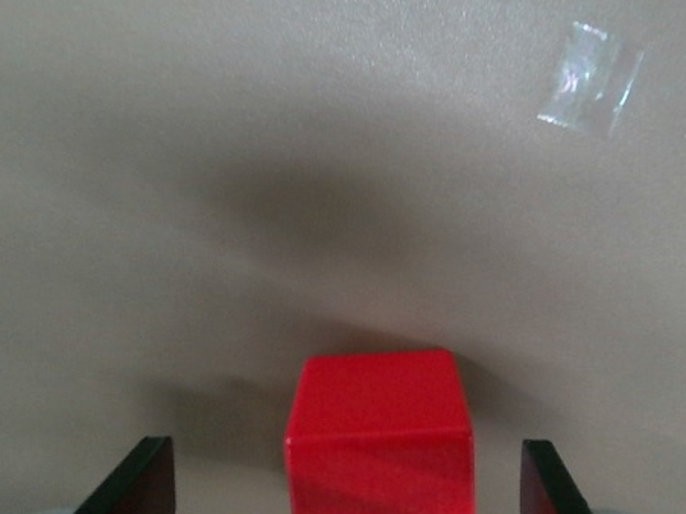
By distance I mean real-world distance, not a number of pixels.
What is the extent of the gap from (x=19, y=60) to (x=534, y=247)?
0.500 ft

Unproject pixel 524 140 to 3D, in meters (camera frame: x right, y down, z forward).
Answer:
(0.051, -0.033, 0.161)

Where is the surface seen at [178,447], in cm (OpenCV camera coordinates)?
(-5.3, 6.1, 19.7)

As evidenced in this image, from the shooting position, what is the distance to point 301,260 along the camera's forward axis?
0.176m

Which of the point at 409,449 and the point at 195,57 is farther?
the point at 195,57

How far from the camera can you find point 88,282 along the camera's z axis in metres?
0.181

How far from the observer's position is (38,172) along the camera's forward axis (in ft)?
0.562

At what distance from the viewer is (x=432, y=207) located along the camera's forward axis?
0.553ft

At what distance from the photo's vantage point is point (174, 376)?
0.189m

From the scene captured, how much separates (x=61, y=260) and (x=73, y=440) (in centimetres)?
6.1

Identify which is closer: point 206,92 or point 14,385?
point 206,92

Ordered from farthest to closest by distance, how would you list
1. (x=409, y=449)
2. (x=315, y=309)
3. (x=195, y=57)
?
(x=315, y=309) → (x=195, y=57) → (x=409, y=449)

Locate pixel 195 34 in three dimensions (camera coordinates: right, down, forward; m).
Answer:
(-0.039, -0.059, 0.157)

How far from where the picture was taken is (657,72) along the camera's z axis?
0.504 ft

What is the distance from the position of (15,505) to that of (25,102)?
133 mm

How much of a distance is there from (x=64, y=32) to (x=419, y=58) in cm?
9.5

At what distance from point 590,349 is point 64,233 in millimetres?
162

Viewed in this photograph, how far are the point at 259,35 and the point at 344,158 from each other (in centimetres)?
4.0

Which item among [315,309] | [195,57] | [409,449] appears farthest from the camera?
[315,309]

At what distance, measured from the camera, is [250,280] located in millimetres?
178

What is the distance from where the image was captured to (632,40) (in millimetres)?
151

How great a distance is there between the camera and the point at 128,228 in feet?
0.575
